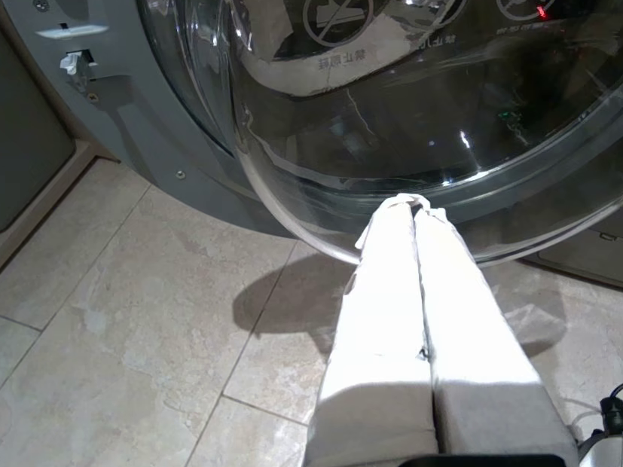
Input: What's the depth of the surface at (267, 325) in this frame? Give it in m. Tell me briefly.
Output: Measured from the camera, the surface at (267, 325) is 0.88m away.
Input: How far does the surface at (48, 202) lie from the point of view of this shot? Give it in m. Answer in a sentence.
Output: The distance between the lens and the surface at (48, 202) is 1.09m.
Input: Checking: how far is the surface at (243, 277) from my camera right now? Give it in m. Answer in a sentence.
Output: In camera coordinates, the surface at (243, 277) has a depth of 0.95m.
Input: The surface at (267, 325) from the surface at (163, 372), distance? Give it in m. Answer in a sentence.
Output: As the crow flies, the surface at (267, 325) to the surface at (163, 372) is 0.19m.
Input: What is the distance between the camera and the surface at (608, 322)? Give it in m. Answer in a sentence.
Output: The camera sees the surface at (608, 322) at a depth of 0.80m.
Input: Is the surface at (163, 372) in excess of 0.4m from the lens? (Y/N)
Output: Y
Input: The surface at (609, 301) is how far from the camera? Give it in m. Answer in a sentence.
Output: The image puts the surface at (609, 301) at a depth of 0.82m.
